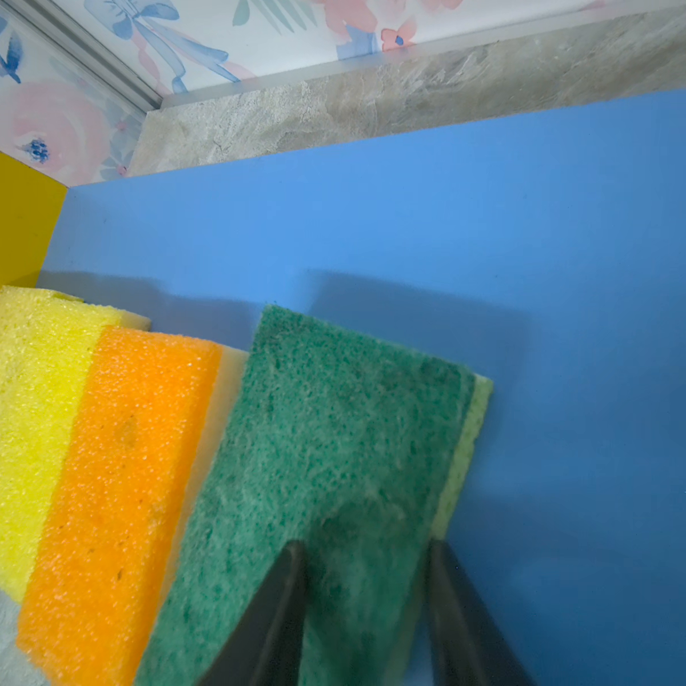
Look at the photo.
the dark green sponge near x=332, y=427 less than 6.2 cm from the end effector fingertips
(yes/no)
yes
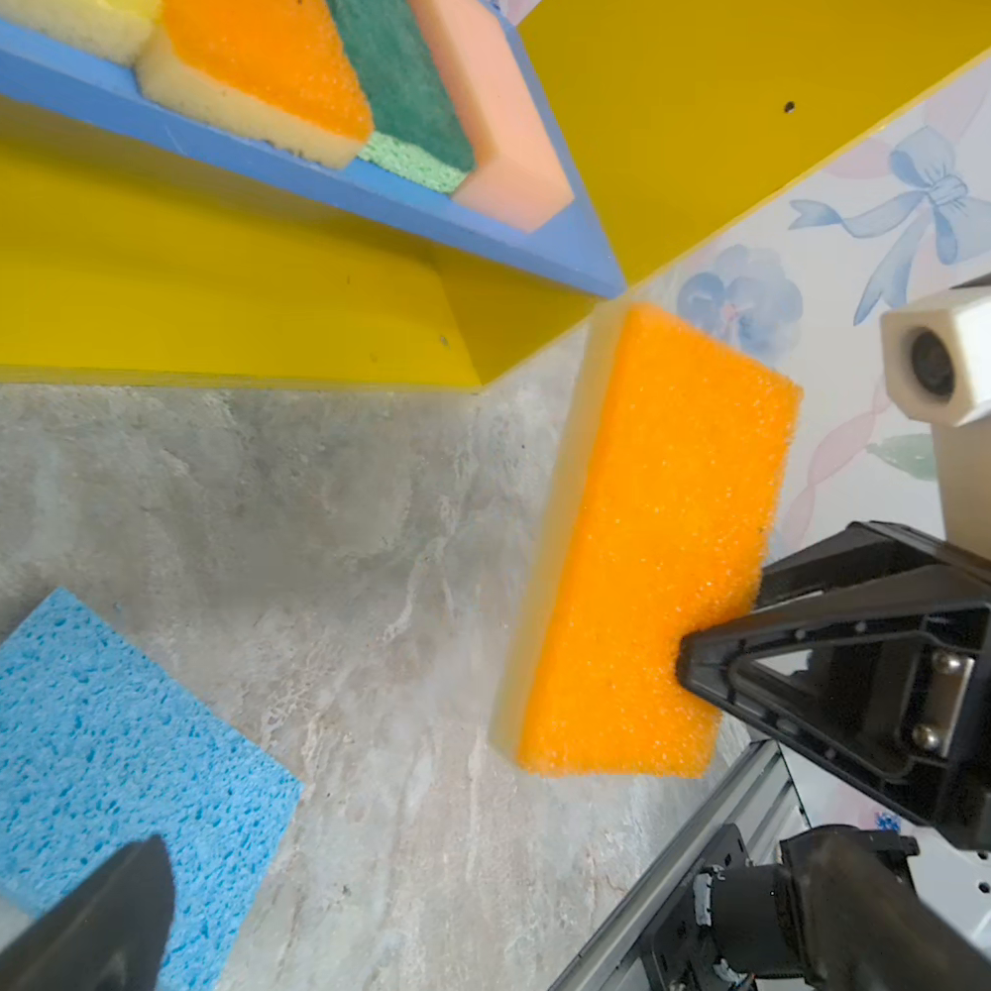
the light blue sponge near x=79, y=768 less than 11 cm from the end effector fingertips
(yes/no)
no
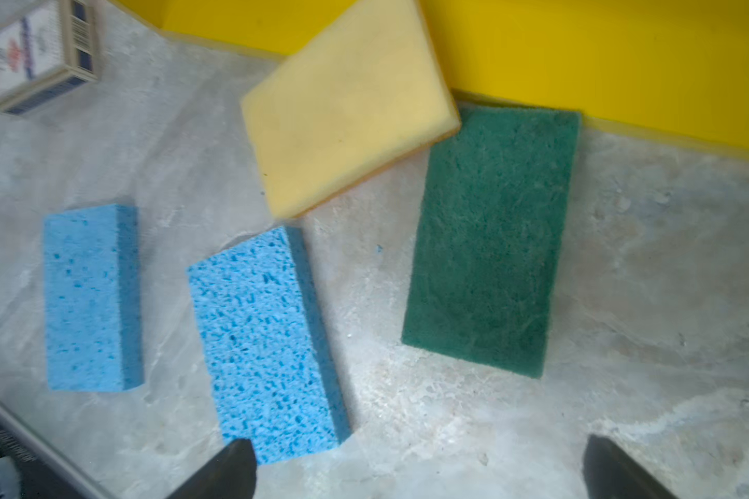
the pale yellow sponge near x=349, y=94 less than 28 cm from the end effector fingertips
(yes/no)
yes
